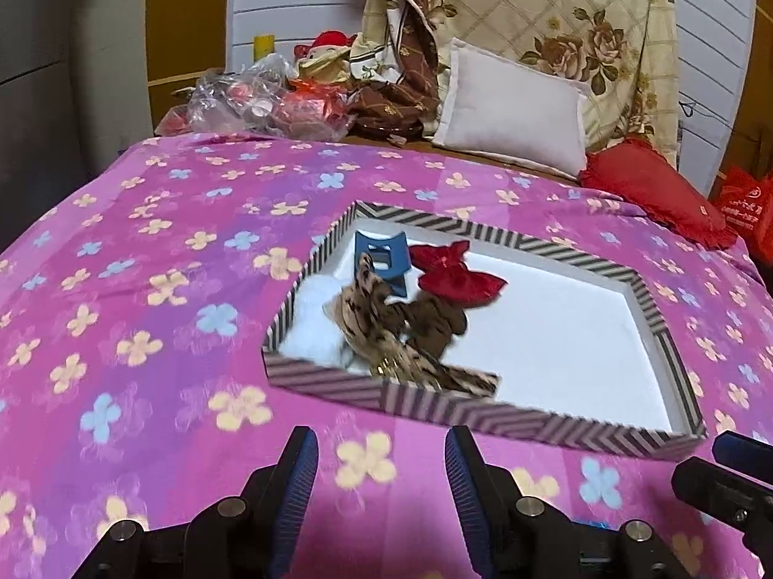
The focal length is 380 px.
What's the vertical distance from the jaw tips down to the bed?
The tool tip's height over the bed is 3.4 in.
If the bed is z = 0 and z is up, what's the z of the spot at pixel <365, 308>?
Measured up from the bed, the spot at pixel <365, 308> is at 1.9 in.
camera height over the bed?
The lens's height over the bed is 8.0 in.
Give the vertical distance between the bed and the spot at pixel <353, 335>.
Measured up from the bed, the spot at pixel <353, 335> is at 1.3 in.
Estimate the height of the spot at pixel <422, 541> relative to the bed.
The spot at pixel <422, 541> is 0.0 in above the bed.
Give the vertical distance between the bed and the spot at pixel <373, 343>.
Relative to the bed, the height of the spot at pixel <373, 343> is 1.1 in.
